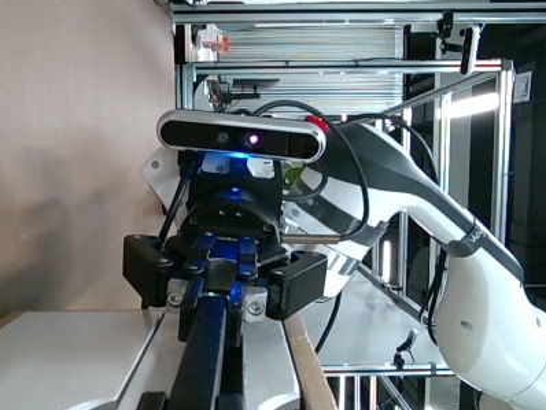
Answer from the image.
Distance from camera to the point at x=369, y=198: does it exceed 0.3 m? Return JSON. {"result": true}
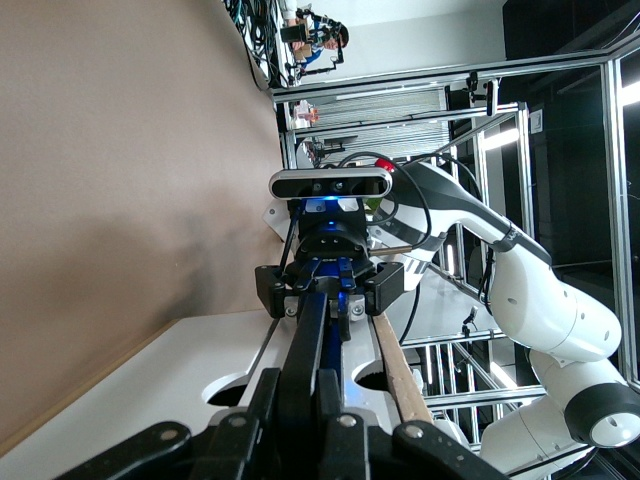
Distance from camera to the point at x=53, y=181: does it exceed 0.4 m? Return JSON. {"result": false}
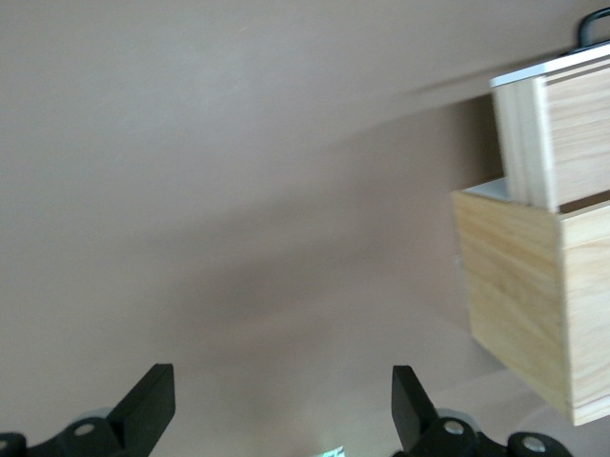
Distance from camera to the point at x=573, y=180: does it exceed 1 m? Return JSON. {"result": false}
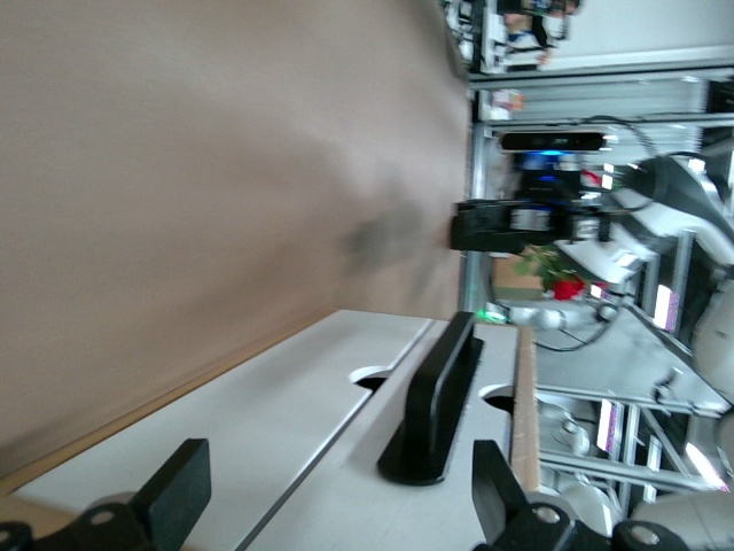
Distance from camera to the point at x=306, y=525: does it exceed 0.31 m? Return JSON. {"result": false}
